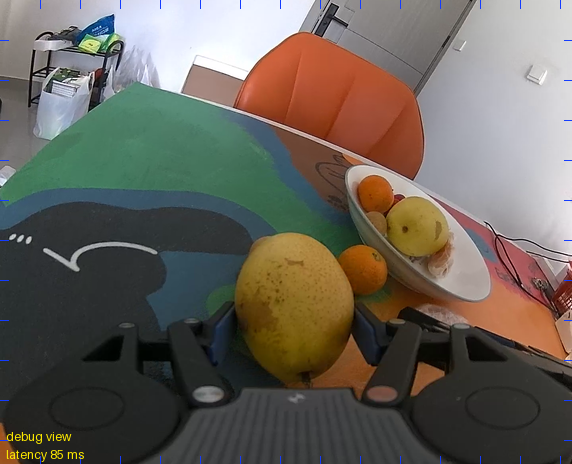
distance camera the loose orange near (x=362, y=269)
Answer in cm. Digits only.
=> 20.6
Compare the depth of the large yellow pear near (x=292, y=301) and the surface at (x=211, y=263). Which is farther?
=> surface at (x=211, y=263)
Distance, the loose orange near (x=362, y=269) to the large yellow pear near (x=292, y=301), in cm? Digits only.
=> 10.4
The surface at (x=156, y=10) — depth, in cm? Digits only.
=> 125.1
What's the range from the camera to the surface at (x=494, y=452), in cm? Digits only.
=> 3.3
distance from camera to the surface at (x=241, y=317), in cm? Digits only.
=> 12.7
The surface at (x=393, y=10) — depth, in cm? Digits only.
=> 133.0
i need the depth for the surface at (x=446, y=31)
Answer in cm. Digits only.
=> 138.7
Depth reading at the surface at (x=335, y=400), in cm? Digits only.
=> 5.6
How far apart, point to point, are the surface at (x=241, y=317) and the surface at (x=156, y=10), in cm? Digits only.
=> 190.8
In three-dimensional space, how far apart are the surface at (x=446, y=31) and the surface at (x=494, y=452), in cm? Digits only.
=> 216.6
